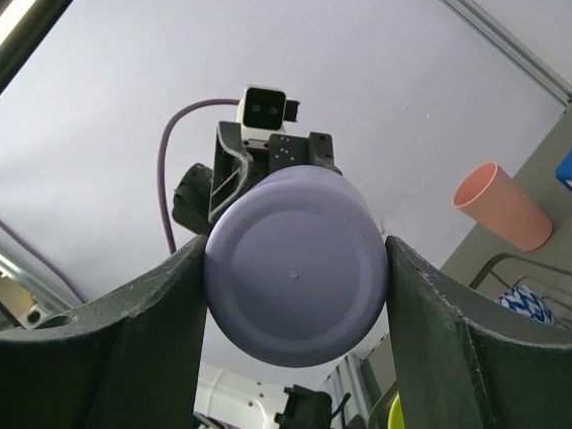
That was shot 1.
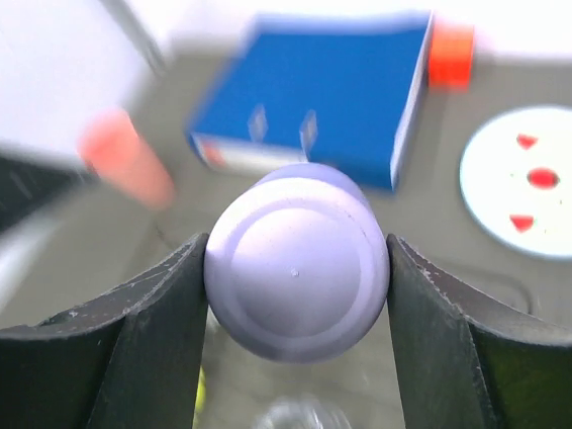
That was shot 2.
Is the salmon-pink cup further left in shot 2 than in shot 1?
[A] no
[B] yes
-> B
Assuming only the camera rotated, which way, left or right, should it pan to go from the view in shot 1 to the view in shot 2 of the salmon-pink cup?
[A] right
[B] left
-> A
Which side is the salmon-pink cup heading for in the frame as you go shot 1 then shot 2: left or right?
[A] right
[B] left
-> B
